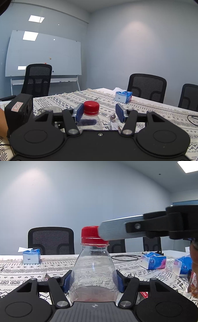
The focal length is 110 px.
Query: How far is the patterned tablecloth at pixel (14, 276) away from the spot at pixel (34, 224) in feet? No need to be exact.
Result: 4
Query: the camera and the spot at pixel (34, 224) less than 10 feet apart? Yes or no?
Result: Yes.
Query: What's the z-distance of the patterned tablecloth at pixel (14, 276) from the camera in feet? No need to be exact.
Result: 1
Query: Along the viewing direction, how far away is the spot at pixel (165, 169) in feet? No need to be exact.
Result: 7
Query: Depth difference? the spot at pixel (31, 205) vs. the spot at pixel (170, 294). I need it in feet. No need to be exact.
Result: 4
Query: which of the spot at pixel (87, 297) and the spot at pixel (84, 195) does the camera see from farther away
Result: spot at pixel (84, 195)
